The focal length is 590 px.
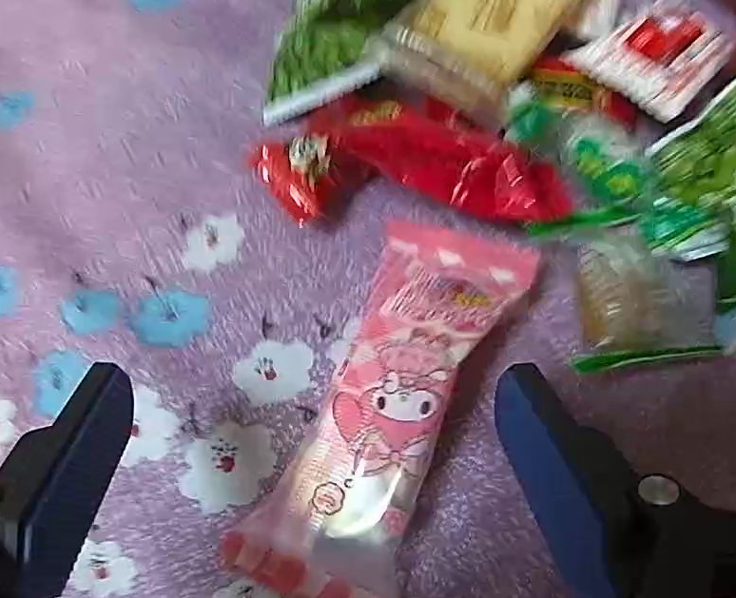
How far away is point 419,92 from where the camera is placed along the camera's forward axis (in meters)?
0.16

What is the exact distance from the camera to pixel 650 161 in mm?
140

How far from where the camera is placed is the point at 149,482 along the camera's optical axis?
14.3cm

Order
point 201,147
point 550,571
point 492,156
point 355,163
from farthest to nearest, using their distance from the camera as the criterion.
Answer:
point 201,147
point 355,163
point 492,156
point 550,571

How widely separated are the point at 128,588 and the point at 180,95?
0.547 ft

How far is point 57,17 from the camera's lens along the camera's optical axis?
233mm

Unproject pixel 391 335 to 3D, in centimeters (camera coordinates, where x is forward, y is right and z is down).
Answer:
(13.2, 0.5, 0.8)

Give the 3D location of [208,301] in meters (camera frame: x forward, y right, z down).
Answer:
(0.163, -0.045, 0.001)

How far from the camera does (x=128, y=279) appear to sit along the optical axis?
16.9cm

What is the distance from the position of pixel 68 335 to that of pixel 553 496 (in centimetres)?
14.4

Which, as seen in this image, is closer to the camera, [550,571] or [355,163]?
[550,571]

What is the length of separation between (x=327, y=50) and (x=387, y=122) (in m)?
0.04

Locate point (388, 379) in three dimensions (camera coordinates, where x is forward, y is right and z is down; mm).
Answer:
(128, 5, 18)

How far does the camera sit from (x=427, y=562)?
0.417 feet

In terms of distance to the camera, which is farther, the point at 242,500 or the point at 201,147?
the point at 201,147

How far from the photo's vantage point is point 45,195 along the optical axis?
0.19 m

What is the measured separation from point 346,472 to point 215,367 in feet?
0.17

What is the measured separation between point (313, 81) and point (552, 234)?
0.09 metres

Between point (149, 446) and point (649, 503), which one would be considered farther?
point (149, 446)

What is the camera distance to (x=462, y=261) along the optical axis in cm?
13.6

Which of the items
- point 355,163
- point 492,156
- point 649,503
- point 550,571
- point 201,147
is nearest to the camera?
point 649,503

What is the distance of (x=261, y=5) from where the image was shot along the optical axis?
21.3 centimetres

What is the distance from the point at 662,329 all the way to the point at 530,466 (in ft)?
0.20
